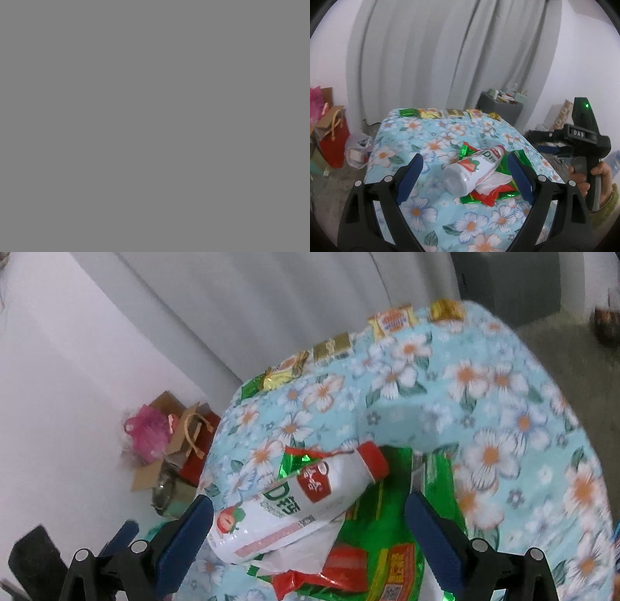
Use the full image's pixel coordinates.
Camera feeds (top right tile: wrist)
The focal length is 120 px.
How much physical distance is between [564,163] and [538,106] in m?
0.97

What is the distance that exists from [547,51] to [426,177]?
6.216 feet

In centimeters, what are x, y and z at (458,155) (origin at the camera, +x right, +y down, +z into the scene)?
(-2.0, 8.7, 31.6)

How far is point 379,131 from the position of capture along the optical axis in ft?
1.03

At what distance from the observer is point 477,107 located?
5.007 feet

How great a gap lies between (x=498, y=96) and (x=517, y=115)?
1.350ft

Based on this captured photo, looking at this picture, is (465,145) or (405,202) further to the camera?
(465,145)

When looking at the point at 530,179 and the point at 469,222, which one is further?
the point at 469,222

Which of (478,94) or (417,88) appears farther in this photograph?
(478,94)

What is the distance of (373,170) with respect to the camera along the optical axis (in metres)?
0.19

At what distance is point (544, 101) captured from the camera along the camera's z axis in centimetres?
148.2

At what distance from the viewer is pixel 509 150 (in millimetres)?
407

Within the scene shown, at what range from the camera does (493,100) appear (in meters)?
1.29

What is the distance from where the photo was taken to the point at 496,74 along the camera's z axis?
138.4cm

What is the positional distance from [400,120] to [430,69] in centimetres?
74.3

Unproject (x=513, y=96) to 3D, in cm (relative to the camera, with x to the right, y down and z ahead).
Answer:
(64.7, -37.3, 147.5)

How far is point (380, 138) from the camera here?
0.928ft

